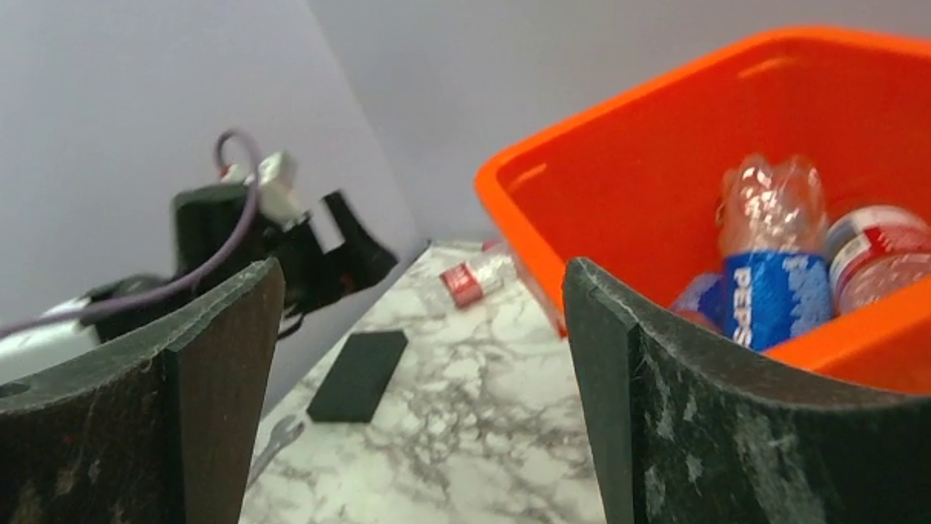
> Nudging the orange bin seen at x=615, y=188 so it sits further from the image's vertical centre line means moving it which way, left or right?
Right.
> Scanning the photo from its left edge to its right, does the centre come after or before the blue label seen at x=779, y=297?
Before.
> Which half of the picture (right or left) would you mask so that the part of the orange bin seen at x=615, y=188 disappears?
Right.
